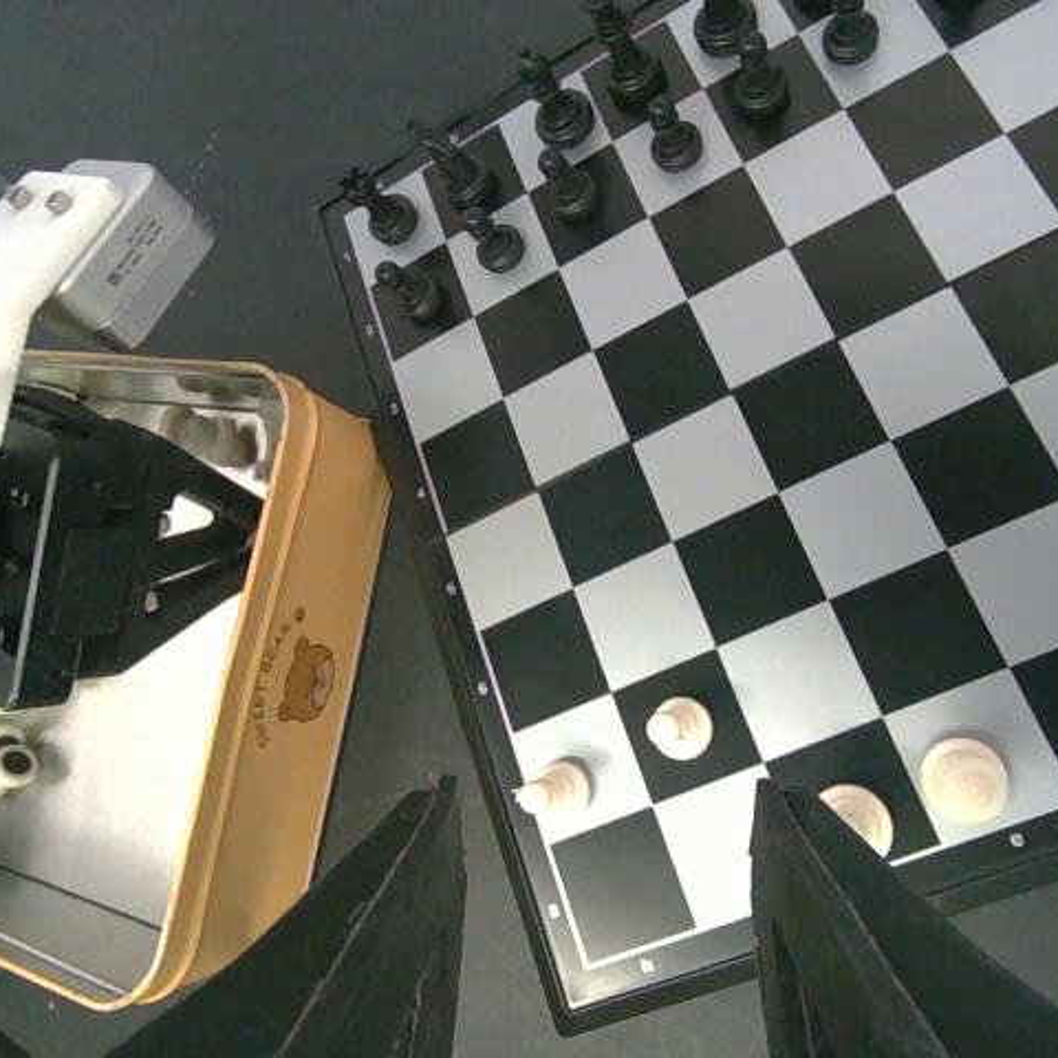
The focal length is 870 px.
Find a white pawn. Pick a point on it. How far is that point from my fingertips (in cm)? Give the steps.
Where the fingertips would meet: at (606, 831), depth ≈ 9.6 cm
White pawn: at (682, 726), depth ≈ 21.9 cm
Ahead = object depth - fingertip depth = 21.9 - 9.6 = 12.3 cm
Right of the fingertips ≈ 2.3 cm
Down from the fingertips ≈ 1.6 cm
Total distance = √(ahead² + right² + down²) = √(12.3² + 2.3² + 1.6²) = 12.6 cm
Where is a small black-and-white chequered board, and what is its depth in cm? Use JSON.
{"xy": [882, 441], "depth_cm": 22.5}
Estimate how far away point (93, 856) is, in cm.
30.4
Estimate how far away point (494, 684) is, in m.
0.249
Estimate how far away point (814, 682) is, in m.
0.218
